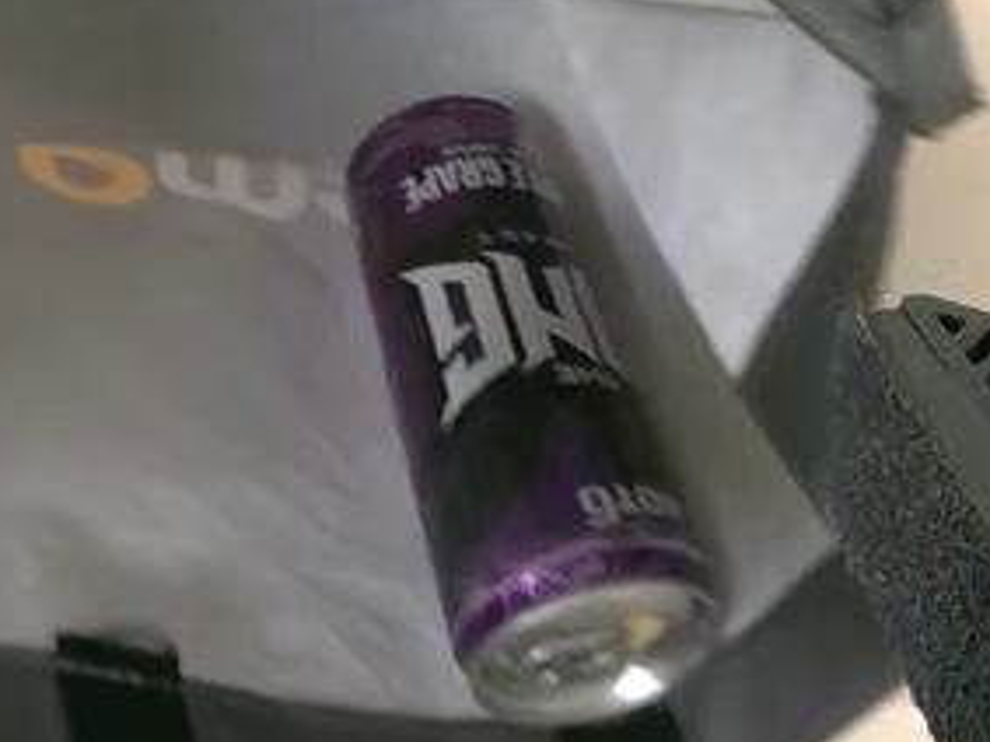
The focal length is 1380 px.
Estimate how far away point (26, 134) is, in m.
0.409
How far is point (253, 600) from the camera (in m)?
0.301
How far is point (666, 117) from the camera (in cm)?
26.1
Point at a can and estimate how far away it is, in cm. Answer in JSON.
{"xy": [526, 386], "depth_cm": 29.9}
